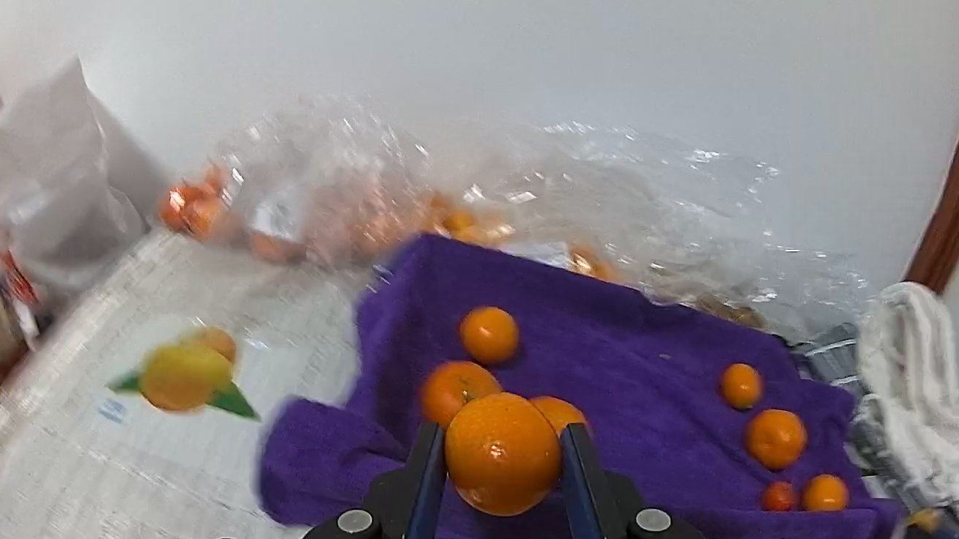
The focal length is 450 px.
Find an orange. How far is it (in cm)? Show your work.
Pixel: (502, 455)
Edges: (473, 401), (531, 507)
Size in pixels = √((531 − 473)² + (507 − 401)²) = 121 px
Real size ≈ 3.0 cm
Depth = focal length × real size ÷ size in pixels = 450 × 3.0 ÷ 121 = 11.2 cm
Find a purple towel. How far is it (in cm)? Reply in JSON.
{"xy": [641, 366], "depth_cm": 32.0}
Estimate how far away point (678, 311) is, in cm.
35.3
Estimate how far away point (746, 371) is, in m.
0.308
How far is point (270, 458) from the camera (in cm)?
14.7
